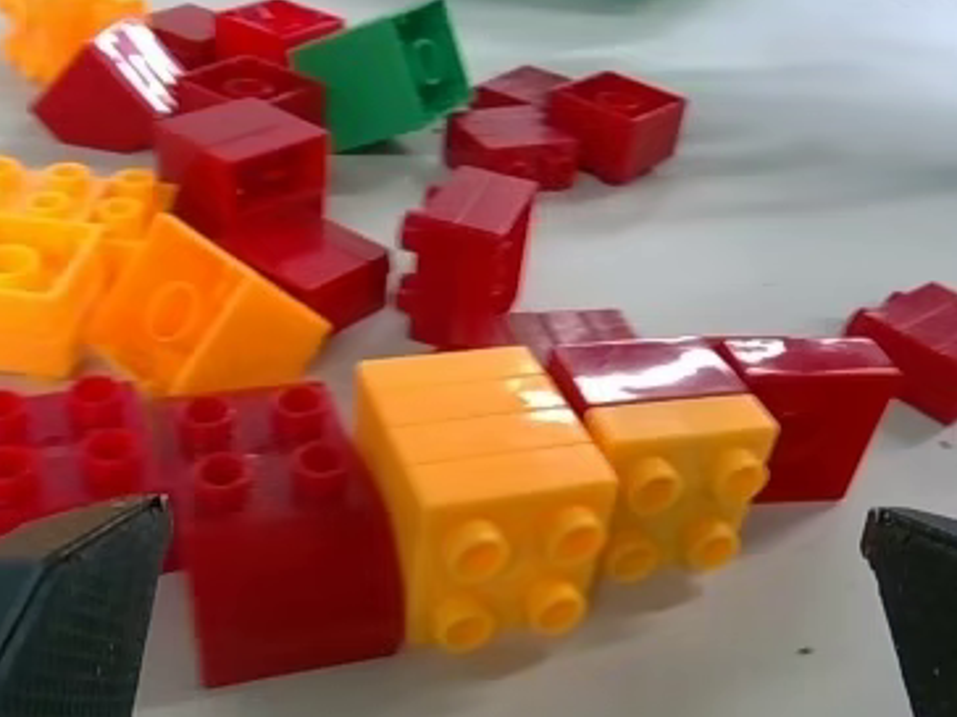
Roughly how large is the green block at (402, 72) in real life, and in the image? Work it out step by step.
True size: about 4.0 cm
Edges: (327, 96), (457, 55)
Size in pixels = sqrt((457 - 327)^2 + (96 - 55)^2) = 136 px
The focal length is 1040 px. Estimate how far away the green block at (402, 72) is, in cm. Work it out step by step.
Distance = focal length * true size / size in pixels = 1040 * 4.0 / 136 = 30.6 cm
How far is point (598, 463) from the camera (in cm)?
15.5
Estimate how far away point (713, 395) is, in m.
0.173
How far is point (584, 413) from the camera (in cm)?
16.8
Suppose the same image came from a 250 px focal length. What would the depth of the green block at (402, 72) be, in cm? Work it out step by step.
Distance = focal length * true size / size in pixels = 250 * 4.0 / 136 = 7.4 cm
